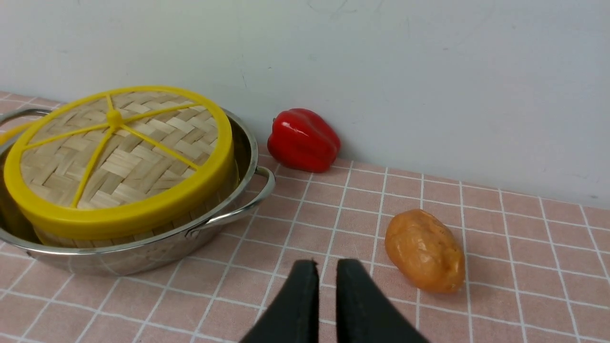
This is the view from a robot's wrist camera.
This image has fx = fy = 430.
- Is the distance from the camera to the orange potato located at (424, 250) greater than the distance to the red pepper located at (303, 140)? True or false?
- False.
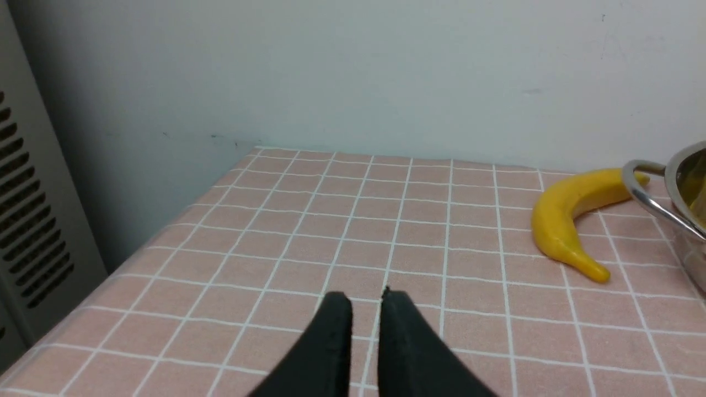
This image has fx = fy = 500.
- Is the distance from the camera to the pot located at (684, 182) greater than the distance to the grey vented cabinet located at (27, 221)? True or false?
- False.
